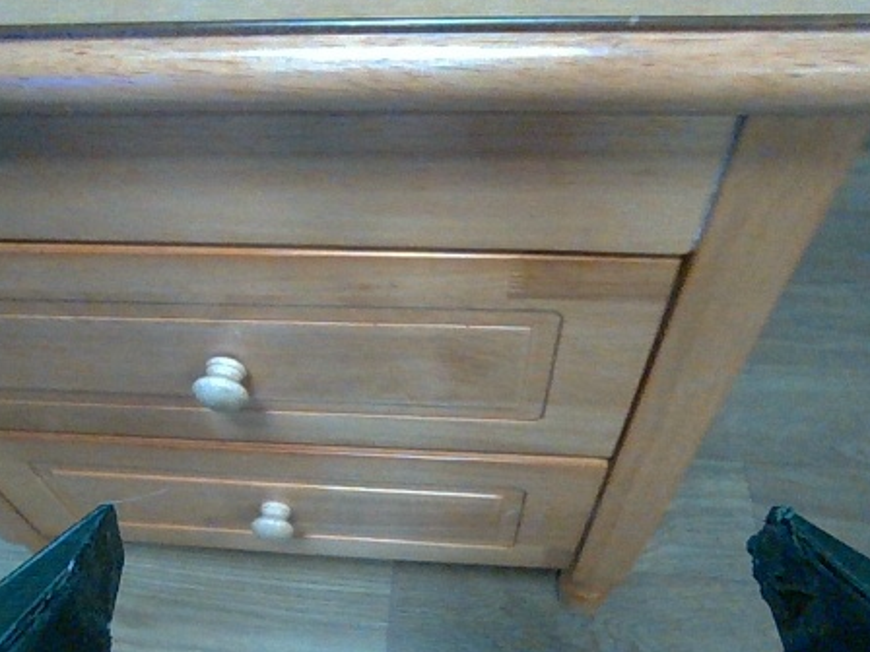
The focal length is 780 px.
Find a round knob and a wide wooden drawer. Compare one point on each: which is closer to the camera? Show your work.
Round knob: at (218, 391), depth ≈ 32.8 cm
Wide wooden drawer: at (564, 183), depth ≈ 24.4 cm
Comparison: 24.4 < 32.8
Closer to the camera: wide wooden drawer
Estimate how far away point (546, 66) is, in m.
0.201
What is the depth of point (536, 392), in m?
0.343
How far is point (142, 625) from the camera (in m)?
0.616
